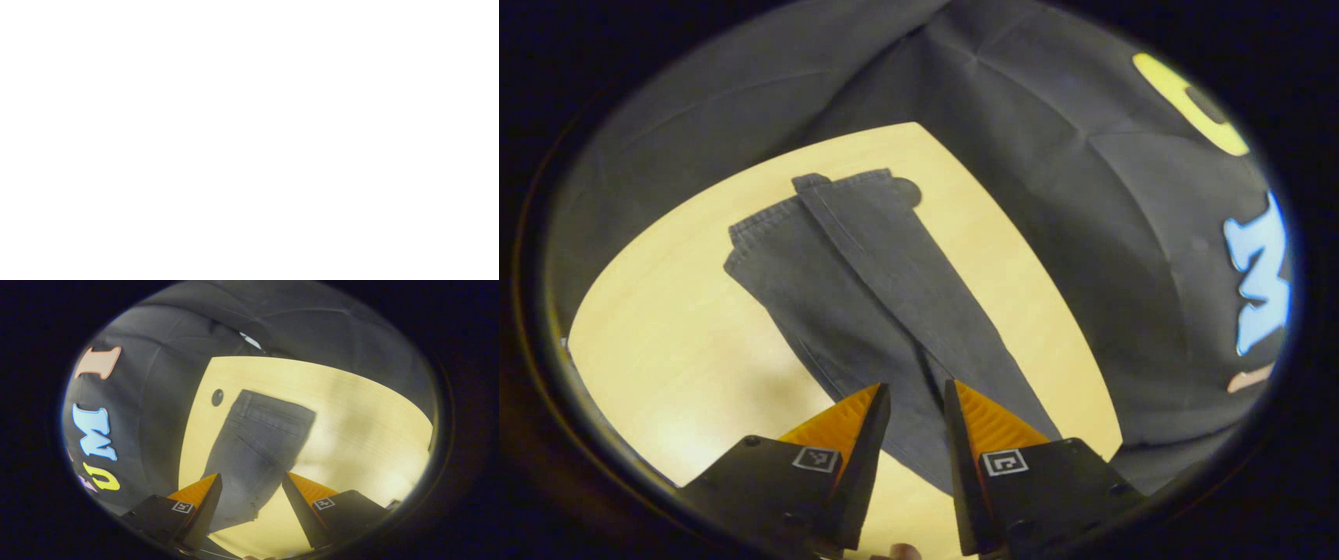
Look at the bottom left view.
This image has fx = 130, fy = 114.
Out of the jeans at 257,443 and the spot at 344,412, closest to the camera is the spot at 344,412.
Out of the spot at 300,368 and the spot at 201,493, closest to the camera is the spot at 201,493.
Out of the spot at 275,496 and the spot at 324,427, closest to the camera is the spot at 324,427.
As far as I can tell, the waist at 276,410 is 20 cm from the camera.
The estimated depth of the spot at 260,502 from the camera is 20 cm.
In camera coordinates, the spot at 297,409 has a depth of 18 cm.
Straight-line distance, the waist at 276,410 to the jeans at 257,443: 7 cm.
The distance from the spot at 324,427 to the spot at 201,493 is 18 cm.
